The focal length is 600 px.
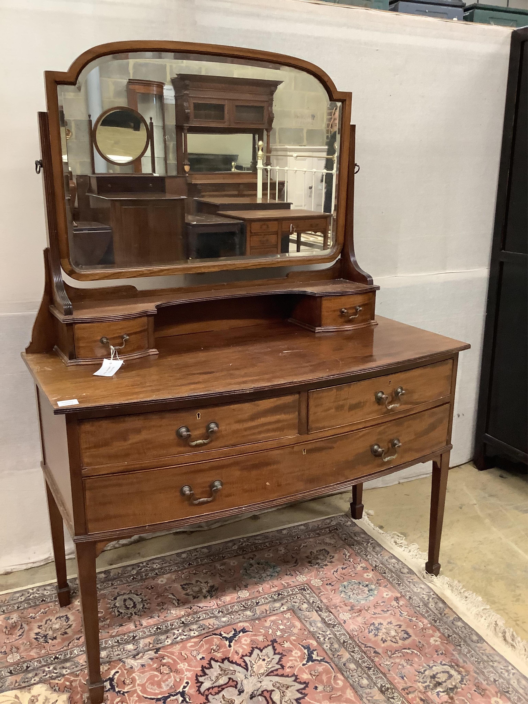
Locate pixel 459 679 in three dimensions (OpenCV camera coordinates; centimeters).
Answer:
(54, 90, 165)

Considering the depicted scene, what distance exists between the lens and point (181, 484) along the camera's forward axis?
148cm

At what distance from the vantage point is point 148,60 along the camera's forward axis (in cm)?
168

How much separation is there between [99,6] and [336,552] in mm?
1927

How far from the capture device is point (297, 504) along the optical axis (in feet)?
8.16

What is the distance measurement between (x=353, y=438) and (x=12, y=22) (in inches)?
58.8

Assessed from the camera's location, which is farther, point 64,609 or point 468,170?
point 468,170

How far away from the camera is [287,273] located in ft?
6.95

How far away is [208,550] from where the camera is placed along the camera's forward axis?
2.19 meters

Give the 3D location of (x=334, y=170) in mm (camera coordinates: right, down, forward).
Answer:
(236, -606, 2004)

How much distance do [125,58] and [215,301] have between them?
2.40 ft

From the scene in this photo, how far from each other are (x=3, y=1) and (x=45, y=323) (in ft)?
2.91

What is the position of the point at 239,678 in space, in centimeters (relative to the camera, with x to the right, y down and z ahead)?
(-7, 89, 164)

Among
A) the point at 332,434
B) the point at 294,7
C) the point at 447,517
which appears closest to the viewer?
the point at 332,434

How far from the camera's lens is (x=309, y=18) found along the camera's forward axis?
6.57 feet

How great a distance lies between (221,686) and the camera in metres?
1.62

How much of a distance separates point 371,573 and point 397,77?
1782 mm

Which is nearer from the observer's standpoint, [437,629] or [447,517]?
[437,629]

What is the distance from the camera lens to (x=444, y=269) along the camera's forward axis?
2549 millimetres

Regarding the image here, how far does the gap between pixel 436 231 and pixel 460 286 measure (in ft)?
0.93

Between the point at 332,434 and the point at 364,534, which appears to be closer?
the point at 332,434

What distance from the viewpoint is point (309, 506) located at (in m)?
2.48

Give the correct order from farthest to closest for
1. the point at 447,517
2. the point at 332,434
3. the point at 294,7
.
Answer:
1. the point at 447,517
2. the point at 294,7
3. the point at 332,434
